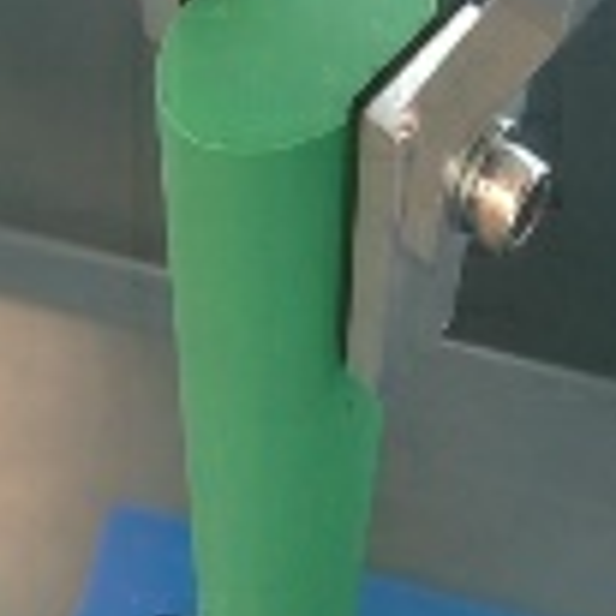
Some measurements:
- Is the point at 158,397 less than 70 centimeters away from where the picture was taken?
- Yes.
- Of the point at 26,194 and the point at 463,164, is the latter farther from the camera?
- No.
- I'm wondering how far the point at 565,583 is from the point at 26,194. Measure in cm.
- 29.8 centimeters.
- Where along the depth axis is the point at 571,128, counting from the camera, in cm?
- 41.2 centimeters.
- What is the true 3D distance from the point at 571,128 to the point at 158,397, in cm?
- 20.6 centimeters.
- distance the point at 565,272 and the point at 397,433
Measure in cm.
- 9.5 centimeters.
